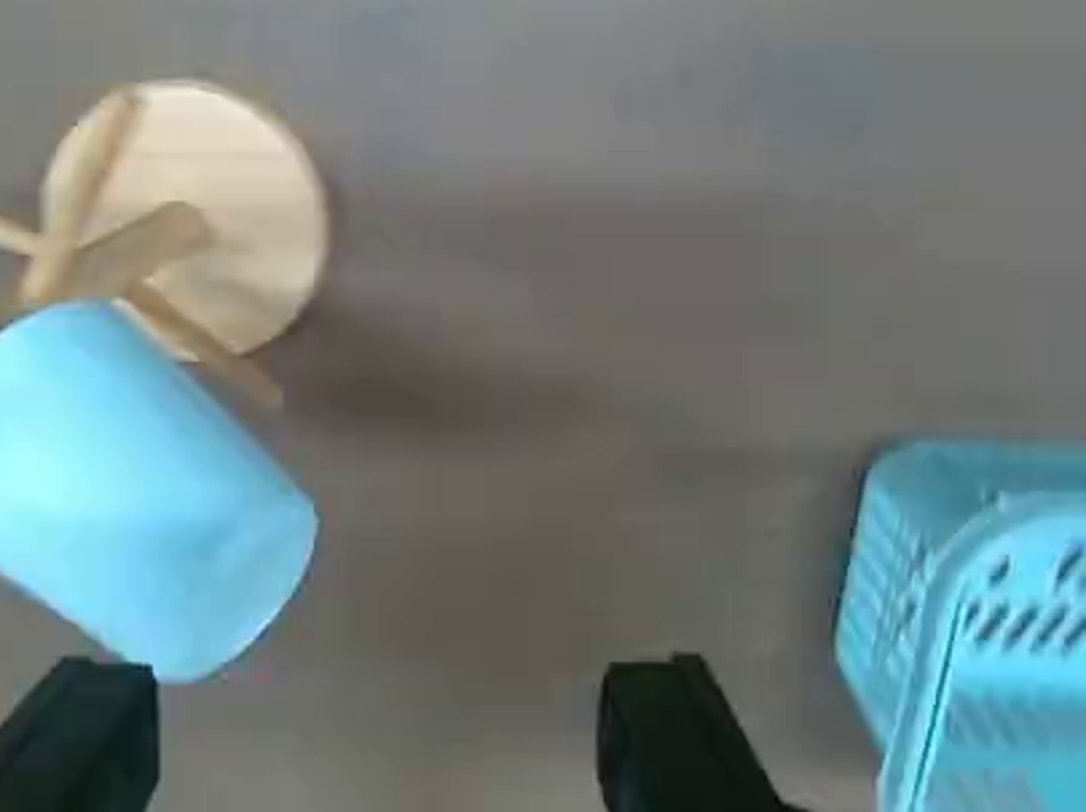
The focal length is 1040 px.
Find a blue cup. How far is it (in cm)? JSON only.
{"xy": [76, 459], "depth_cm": 25.2}
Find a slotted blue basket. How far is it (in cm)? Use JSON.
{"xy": [1071, 620], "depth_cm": 62.5}
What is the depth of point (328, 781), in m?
0.659
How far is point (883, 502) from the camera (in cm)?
56.3
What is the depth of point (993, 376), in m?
0.585
